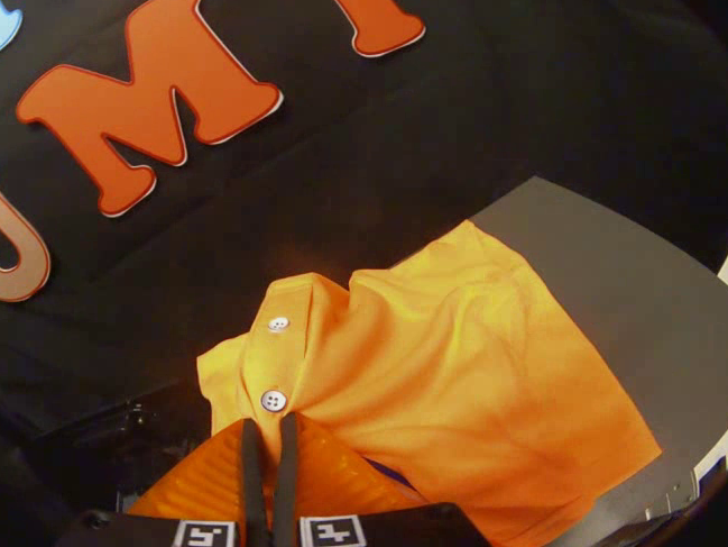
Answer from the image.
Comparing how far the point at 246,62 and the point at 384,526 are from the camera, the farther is the point at 246,62.
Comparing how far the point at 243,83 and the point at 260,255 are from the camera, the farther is the point at 260,255.
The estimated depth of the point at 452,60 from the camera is 59.1 cm.
